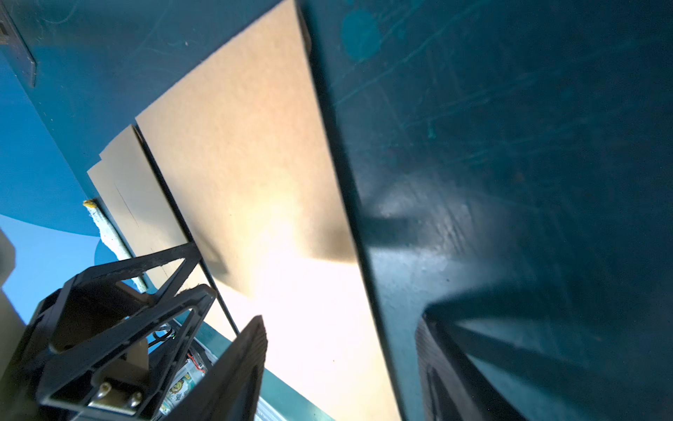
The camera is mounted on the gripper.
Prompt: Seen from the camera, which is farther off, the spot at (198, 243) or the spot at (137, 361)?
Response: The spot at (198, 243).

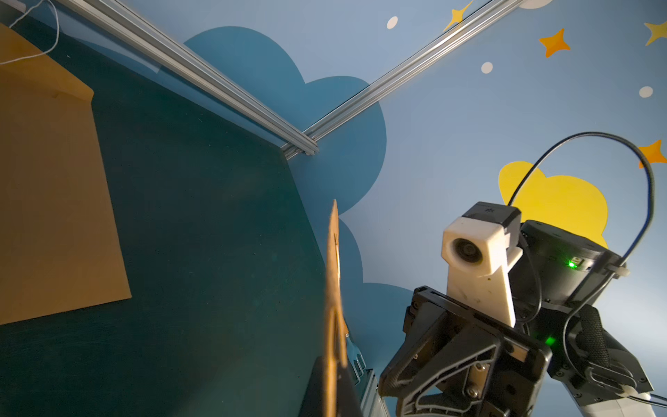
Prompt: Seen from the camera, which is farther off, the spot at (347, 322) or the spot at (425, 38)?
Response: The spot at (347, 322).

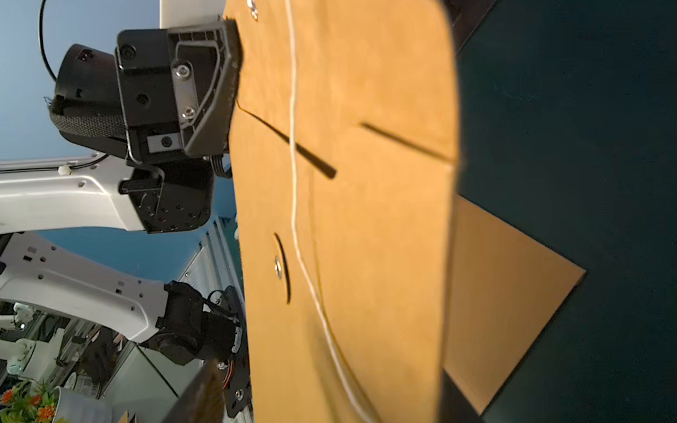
Prompt: Seen from the camera, which is farther off, the spot at (385, 208) or the spot at (221, 281)?
Response: The spot at (221, 281).

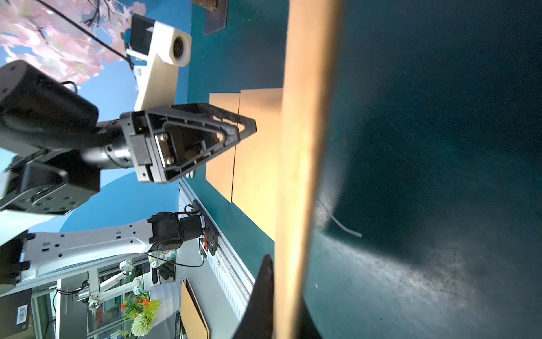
Prompt: Seen from the camera, which is farther off, the spot at (95, 219) or the spot at (484, 292)?
Response: The spot at (95, 219).

